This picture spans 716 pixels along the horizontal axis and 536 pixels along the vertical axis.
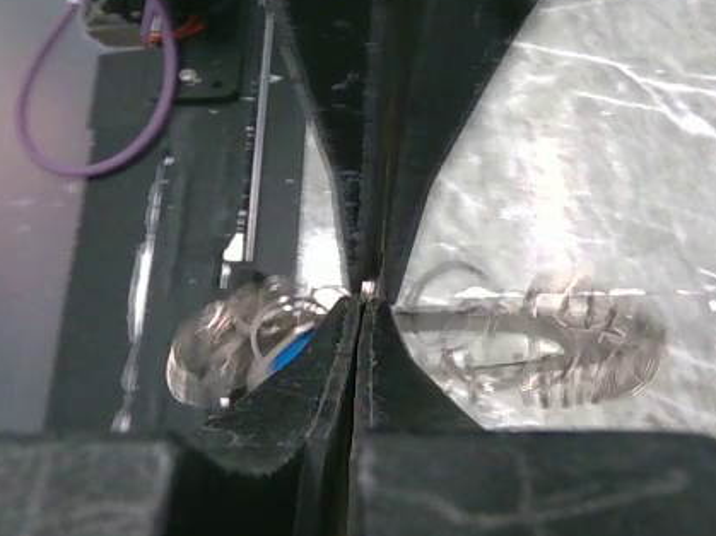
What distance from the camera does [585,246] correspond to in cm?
41.3

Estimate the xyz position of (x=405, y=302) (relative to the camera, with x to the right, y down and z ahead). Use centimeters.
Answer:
(3.0, 2.2, 42.1)

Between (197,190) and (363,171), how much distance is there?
0.361m

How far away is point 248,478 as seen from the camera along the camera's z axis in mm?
45

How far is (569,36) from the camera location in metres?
0.461

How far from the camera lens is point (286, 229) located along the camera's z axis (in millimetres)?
450

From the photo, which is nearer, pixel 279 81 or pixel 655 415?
pixel 655 415

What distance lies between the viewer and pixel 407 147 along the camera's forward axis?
0.121 m

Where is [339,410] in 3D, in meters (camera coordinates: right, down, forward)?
(-0.002, 0.019, 0.090)

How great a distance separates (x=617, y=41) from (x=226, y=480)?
48.4 cm

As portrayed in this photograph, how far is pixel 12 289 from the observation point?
1.521ft

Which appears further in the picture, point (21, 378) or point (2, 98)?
point (2, 98)

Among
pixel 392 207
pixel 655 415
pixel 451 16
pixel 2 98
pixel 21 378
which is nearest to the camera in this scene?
pixel 451 16

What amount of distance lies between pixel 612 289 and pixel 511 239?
6.8 cm

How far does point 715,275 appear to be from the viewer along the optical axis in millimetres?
395

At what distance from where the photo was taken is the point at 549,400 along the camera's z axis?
390mm
